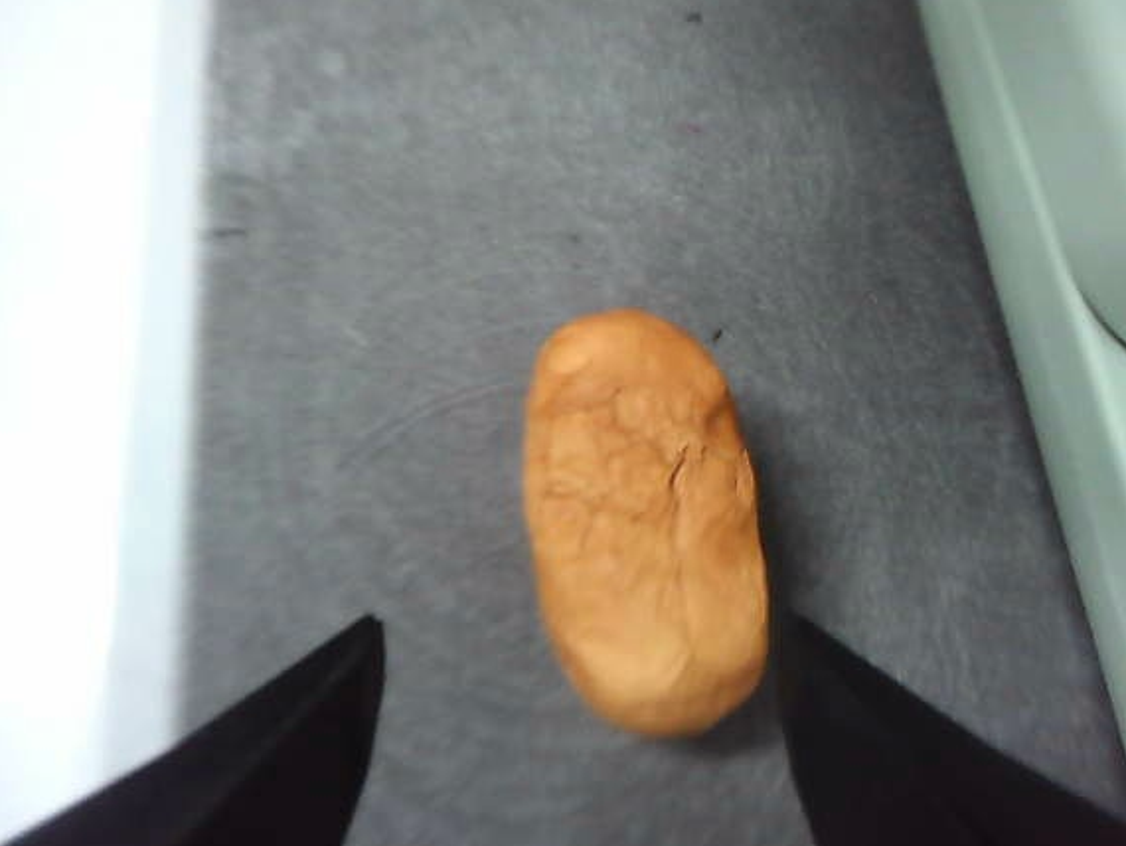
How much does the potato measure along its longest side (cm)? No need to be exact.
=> 9 cm end to end.
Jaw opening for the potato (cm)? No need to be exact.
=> Maybe 5 cm.
